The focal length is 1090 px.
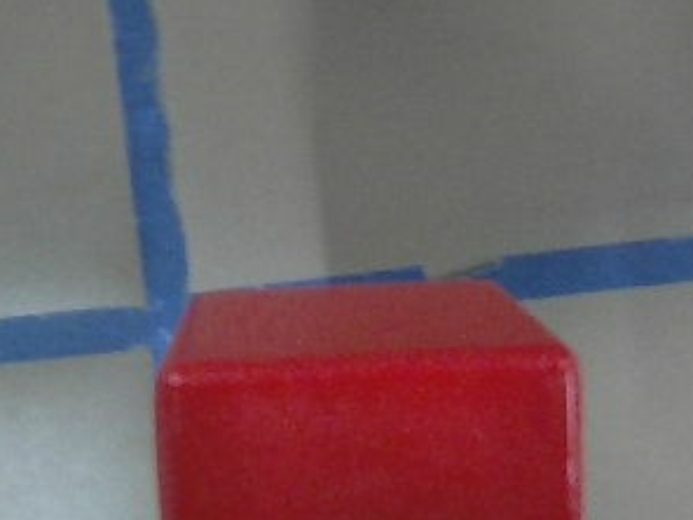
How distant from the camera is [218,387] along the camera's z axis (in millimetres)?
126

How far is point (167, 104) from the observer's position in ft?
0.733

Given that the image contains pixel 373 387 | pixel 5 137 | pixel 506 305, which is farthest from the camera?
pixel 5 137

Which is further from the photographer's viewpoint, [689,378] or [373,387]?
[689,378]

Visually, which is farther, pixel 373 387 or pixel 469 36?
pixel 469 36

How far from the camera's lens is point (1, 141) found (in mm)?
223

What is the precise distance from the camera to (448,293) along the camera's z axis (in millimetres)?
163

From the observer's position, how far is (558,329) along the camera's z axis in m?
0.235

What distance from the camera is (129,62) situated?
221 mm

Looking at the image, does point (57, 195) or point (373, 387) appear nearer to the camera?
point (373, 387)

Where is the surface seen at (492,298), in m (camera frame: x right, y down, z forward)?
(0.021, 0.006, 0.158)

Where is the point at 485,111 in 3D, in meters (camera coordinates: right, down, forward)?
(0.029, -0.031, 0.226)

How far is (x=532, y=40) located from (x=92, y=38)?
0.090m

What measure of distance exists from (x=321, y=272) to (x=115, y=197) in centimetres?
4.6

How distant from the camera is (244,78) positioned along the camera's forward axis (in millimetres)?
223

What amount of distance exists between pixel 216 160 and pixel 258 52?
2.4 centimetres

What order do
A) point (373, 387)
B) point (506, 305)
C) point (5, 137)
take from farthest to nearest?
point (5, 137)
point (506, 305)
point (373, 387)

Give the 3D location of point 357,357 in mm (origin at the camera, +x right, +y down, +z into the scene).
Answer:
(1, 11, 129)

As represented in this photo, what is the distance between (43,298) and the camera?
22.9 centimetres

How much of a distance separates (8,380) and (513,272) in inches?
4.36

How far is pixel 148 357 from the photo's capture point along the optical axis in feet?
0.761

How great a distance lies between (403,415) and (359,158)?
0.107 m
